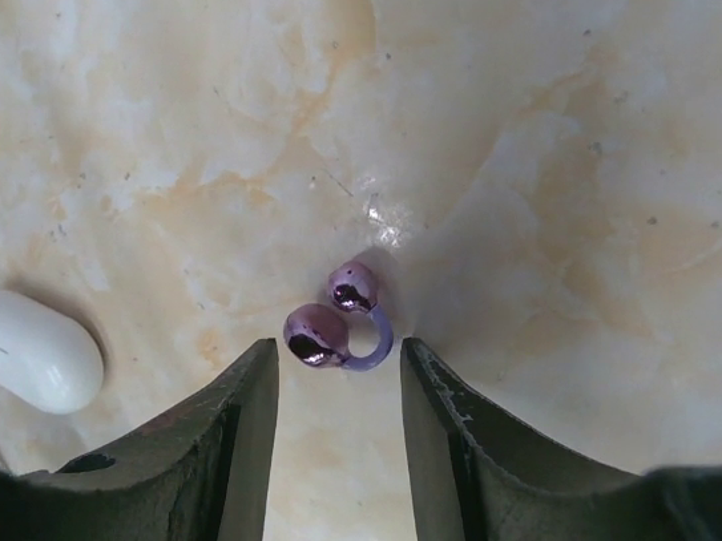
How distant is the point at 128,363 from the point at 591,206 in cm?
17.4

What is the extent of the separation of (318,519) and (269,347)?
0.088 meters

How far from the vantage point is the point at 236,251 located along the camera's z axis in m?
0.170

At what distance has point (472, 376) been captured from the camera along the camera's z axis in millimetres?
146

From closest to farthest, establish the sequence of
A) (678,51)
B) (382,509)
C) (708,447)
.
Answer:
(678,51) → (708,447) → (382,509)

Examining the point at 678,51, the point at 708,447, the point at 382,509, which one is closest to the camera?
the point at 678,51

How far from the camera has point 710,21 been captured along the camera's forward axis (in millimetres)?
99

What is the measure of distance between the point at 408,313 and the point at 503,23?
0.232ft

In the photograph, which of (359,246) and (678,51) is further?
(359,246)

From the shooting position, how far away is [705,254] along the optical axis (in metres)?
0.111

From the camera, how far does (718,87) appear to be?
10.1 cm

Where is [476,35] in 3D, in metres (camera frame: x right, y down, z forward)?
(0.024, -0.048, 0.117)

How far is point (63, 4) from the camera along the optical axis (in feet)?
0.555

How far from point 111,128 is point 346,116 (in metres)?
0.085

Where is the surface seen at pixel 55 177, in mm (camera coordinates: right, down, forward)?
(-107, -33, 199)

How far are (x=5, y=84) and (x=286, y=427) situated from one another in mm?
151

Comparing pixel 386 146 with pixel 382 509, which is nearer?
pixel 386 146

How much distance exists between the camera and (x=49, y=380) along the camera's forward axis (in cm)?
20.5

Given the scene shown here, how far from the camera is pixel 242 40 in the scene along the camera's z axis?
144 mm

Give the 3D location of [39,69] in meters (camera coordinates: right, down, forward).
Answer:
(-0.105, -0.065, 0.184)

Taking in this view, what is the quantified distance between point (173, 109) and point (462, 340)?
4.04 inches

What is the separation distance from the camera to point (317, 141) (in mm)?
144

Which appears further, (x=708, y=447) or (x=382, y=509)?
(x=382, y=509)
